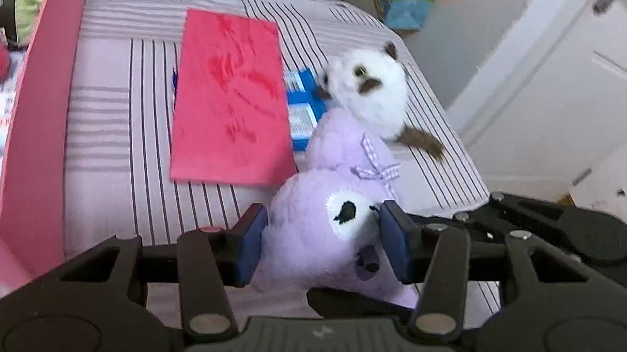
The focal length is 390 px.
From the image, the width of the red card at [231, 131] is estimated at 8.8 centimetres.
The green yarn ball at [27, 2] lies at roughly 22.2 centimetres from the camera.
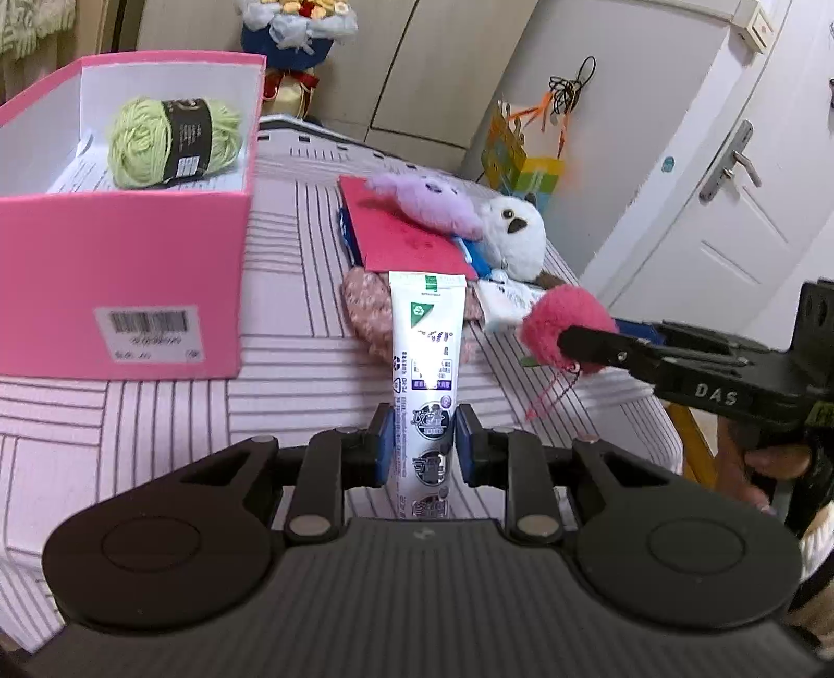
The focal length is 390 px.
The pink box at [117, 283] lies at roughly 11.8 centimetres from the camera.
